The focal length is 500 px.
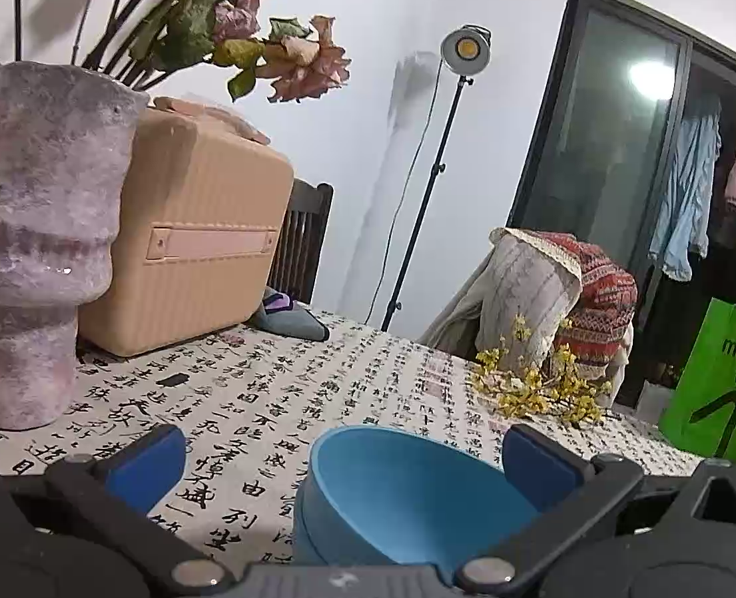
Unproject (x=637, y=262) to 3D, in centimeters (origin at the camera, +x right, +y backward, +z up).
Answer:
(128.4, -213.1, 17.8)

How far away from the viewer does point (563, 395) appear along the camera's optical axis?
72.2 cm

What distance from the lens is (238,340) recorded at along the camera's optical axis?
621mm

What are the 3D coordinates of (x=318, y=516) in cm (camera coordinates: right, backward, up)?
(-2.0, -18.7, -8.7)

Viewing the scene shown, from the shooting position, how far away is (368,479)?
274 millimetres

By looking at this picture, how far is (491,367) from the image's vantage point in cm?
83.2

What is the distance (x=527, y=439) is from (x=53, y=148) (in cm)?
28.3

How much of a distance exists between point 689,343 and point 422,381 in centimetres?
295.7

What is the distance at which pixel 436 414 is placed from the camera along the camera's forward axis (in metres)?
0.592

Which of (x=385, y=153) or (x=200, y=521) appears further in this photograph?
(x=385, y=153)

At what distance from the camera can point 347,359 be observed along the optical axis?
69.2 centimetres

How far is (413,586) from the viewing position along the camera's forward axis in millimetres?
59

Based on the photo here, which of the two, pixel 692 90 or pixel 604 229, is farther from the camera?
pixel 692 90

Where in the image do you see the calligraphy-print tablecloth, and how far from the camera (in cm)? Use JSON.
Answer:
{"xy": [282, 382], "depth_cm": 53.9}

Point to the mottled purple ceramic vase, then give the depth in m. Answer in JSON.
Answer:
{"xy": [30, 242], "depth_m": 0.244}

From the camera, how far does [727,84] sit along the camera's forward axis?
2137 millimetres

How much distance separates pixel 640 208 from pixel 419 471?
2.300m

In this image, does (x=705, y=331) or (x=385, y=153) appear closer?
(x=705, y=331)

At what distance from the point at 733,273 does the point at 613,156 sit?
1425mm
